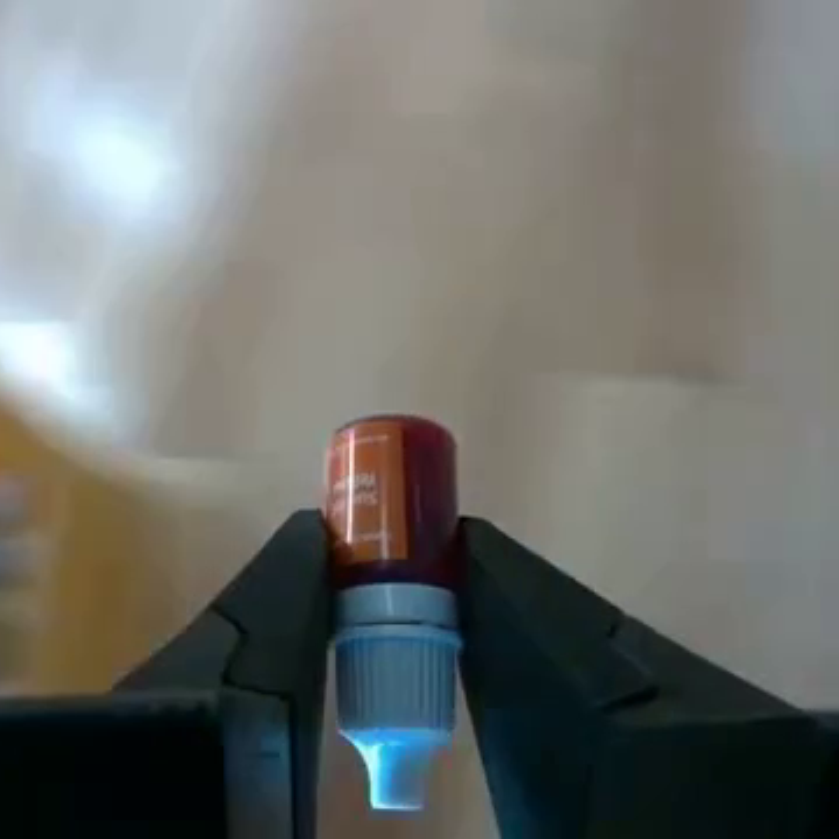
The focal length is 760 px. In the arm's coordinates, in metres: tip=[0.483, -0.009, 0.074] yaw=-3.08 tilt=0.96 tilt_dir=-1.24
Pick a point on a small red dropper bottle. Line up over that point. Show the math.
Small red dropper bottle: at (392, 488)
Spot straight below the gripper: (410, 560)
Gap right in the image ≈ 0.002 m
Gap up in the image ≈ 0.004 m
Image right, in the arm's axes = (cos(yaw), sin(yaw)) = (cos(-3.08), sin(-3.08)) = (-0.998, -0.062)
Image up, in the arm's axes = (-sin(yaw), cos(yaw)) = (0.062, -0.998)
Move = gap right × image right + gap up × image up = 0.002 × (-0.998, -0.062) + 0.004 × (0.062, -0.998) = (-0.002, -0.004) m
Target = tip + move = (0.483, -0.009) + (-0.002, -0.004) = (0.481, -0.013) m
Distance to move = √((-0.002)² + (-0.004)²) = 0.004 m
Lined up already (within 0.02 m)? 0.004 < 0.02, so yes
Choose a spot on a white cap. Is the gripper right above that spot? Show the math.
White cap: at (397, 681)
Spot straight below the gripper: (410, 560)
Gap right in the image ≈ 0.001 m
Gap up in the image ≈ -0.020 m
Image right, in the arm's axes = (cos(yaw), sin(yaw)) = (cos(-3.08), sin(-3.08)) = (-0.998, -0.062)
Image up, in the arm's axes = (-sin(yaw), cos(yaw)) = (0.062, -0.998)
Move = gap right × image right + gap up × image up = 0.001 × (-0.998, -0.062) + (-0.020) × (0.062, -0.998) = (-0.002, 0.020) m
Target = tip + move = (0.483, -0.009) + (-0.002, 0.020) = (0.481, 0.011) m
Distance to move = √((-0.002)² + 0.020²) = 0.02010 m
Lined up (within 0.02 m)? 0.02010 ≥ 0.02, so no
